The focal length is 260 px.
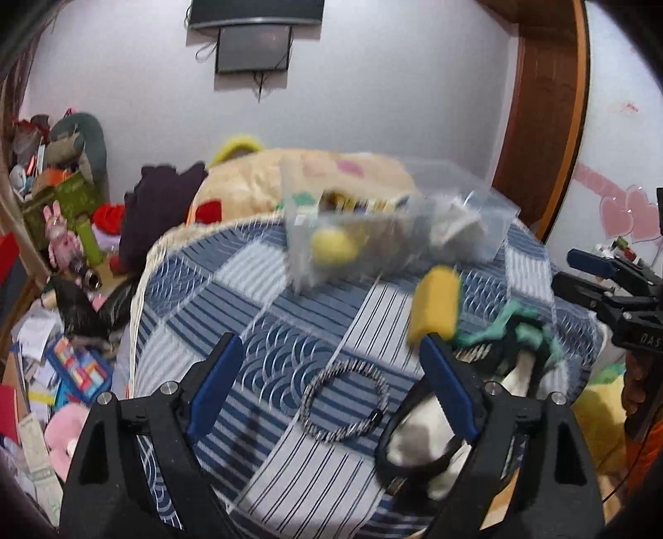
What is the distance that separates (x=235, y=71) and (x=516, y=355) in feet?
4.935

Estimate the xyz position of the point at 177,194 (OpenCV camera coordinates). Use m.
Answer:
(-0.416, -0.197, 0.573)

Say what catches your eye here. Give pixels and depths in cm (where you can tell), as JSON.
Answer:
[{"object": "black band", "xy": [391, 450]}, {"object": "tabletop", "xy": [265, 332], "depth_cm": 19.8}, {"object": "yellow sponge", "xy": [435, 305], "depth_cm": 17.5}, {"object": "yellow ball", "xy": [334, 247], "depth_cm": 20.9}, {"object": "braided ring", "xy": [346, 400]}]

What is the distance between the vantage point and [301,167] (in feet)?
2.302

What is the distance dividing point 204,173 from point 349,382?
0.749 m

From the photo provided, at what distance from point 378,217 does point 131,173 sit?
5.420ft

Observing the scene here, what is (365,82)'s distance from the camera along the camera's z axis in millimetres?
1253

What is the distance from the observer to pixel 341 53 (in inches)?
43.25

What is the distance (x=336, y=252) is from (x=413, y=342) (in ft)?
0.315

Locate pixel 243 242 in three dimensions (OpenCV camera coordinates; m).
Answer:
(-0.104, -0.030, 0.285)

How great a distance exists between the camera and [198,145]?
3.950 ft

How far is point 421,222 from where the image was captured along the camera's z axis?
21.1 cm

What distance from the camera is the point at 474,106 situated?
59.43 inches

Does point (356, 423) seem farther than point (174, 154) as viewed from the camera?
No

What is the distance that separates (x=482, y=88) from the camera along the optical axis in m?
1.408

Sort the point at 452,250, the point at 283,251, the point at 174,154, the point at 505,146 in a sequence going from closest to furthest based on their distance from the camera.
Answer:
the point at 452,250 < the point at 283,251 < the point at 174,154 < the point at 505,146

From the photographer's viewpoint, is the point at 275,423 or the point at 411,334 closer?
the point at 275,423

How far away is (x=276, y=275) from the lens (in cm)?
24.5
